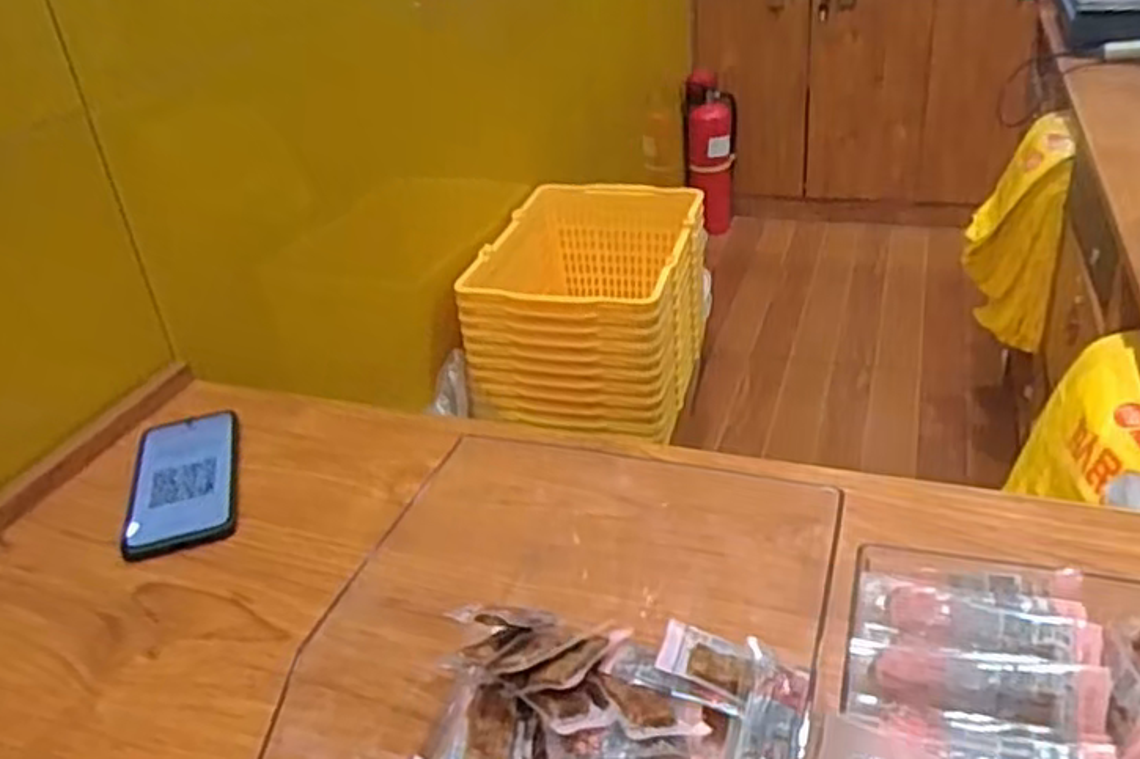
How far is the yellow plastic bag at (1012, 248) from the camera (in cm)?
160.0
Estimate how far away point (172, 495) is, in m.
0.73
